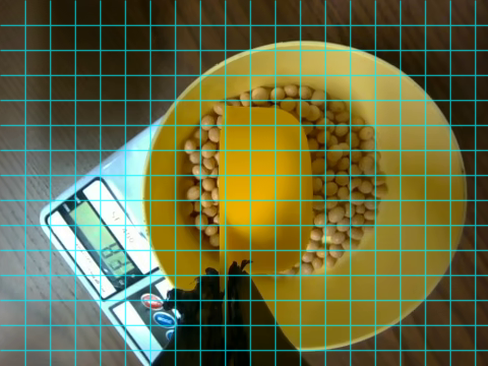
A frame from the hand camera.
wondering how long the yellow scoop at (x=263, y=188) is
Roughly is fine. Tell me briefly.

It's 6 cm long.

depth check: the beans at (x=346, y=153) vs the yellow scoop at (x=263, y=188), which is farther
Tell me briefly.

I'd go with the beans.

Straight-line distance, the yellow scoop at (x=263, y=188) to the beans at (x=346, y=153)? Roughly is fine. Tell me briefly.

It comes to 6 cm.

